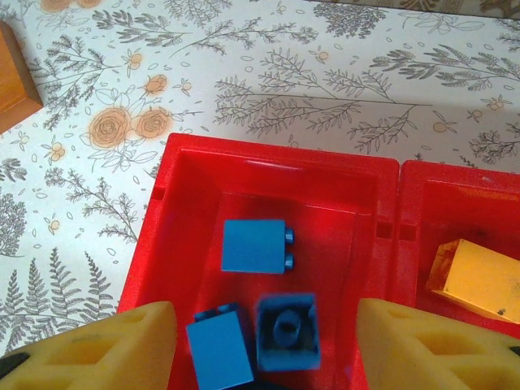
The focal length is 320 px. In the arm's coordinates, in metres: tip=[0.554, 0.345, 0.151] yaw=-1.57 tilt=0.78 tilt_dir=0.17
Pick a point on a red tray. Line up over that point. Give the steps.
Red tray: at (336, 199)
Going straight down, the gripper lands at: (292, 309)
Error right in the image ~ 0.030 m
Error up in the image ~ 0.064 m
Image right, in the arm's axes = (cos(yaw), sin(yaw)) = (cos(-1.57), sin(-1.57)) = (0.001, -1.000)
Image up, in the arm's axes = (-sin(yaw), cos(yaw)) = (1.000, 0.001)
Move = error right * image right + error up * image up = 0.030 * (0.001, -1.000) + 0.064 * (1.000, 0.001) = (0.064, -0.030) m
New position = tip + move = (0.554, 0.345) + (0.064, -0.030) = (0.618, 0.315) m
Length of the move = sqrt(0.064**2 + (-0.030)**2) = 0.071 m
Lined up already (within 0.02 m)? 0.071 >= 0.02, so no
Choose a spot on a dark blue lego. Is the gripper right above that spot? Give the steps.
Dark blue lego: at (253, 248)
Going straight down, the gripper lands at: (292, 309)
Error right in the image ~ -0.022 m
Error up in the image ~ 0.036 m
Image right, in the arm's axes = (cos(yaw), sin(yaw)) = (cos(-1.57), sin(-1.57)) = (0.001, -1.000)
Image up, in the arm's axes = (-sin(yaw), cos(yaw)) = (1.000, 0.001)
Move = error right * image right + error up * image up = -0.022 * (0.001, -1.000) + 0.036 * (1.000, 0.001) = (0.036, 0.022) m
New position = tip + move = (0.554, 0.345) + (0.036, 0.022) = (0.590, 0.367) m
Length of the move = sqrt(0.036**2 + 0.022**2) = 0.042 m
Lined up (within 0.02 m)? 0.042 >= 0.02, so no
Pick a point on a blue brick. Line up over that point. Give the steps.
Blue brick: at (221, 336)
Going straight down, the gripper lands at: (292, 309)
Error right in the image ~ -0.042 m
Error up in the image ~ -0.014 m
Image right, in the arm's axes = (cos(yaw), sin(yaw)) = (cos(-1.57), sin(-1.57)) = (0.001, -1.000)
Image up, in the arm's axes = (-sin(yaw), cos(yaw)) = (1.000, 0.001)
Move = error right * image right + error up * image up = -0.042 * (0.001, -1.000) + (-0.014) * (1.000, 0.001) = (-0.014, 0.042) m
New position = tip + move = (0.554, 0.345) + (-0.014, 0.042) = (0.540, 0.387) m
Length of the move = sqrt((-0.014)**2 + 0.042**2) = 0.044 m
Lined up already (within 0.02 m)? 0.044 >= 0.02, so no
